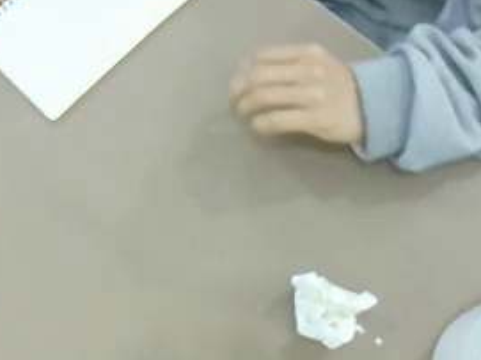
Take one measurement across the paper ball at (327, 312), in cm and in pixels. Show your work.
Actual span ≈ 6.1 cm
Edges: (293, 300), (360, 324)
Apparent span = √((360 − 293)² + (324 − 300)²) = 71 px
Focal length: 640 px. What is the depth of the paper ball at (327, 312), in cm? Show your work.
Depth = focal length × actual span / apparent span = 640 × 6.1 / 71 = 55.0 cm
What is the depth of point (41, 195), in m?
0.57
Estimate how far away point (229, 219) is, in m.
0.56
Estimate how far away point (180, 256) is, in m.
0.56
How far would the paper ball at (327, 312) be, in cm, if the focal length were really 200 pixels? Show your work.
Depth = focal length × actual span / apparent span = 200 × 6.1 / 71 = 17.2 cm
